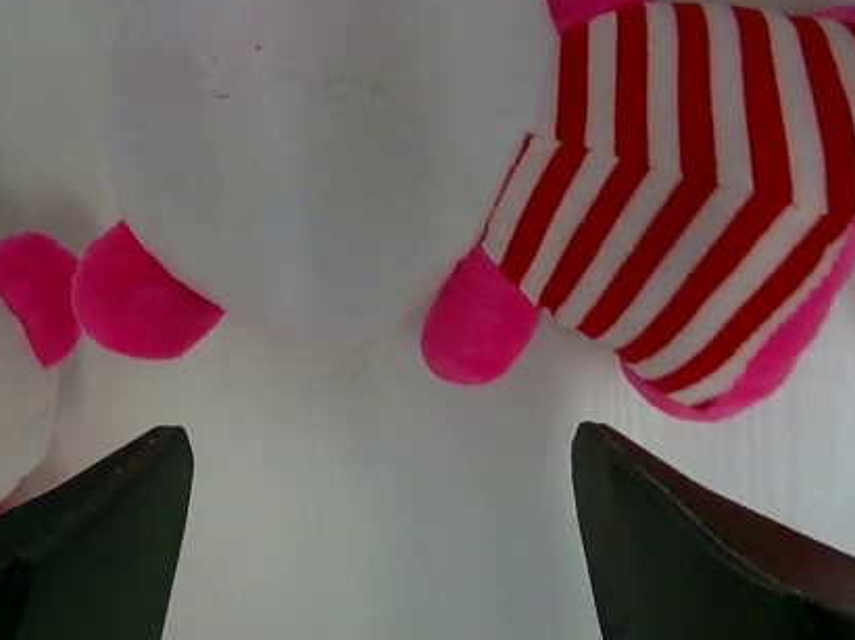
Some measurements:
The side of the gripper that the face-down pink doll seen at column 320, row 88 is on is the left.
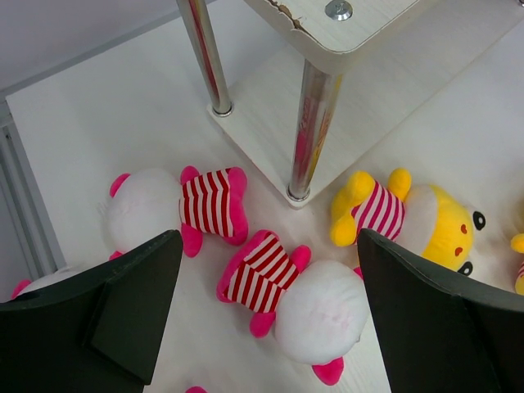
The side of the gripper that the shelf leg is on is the right.
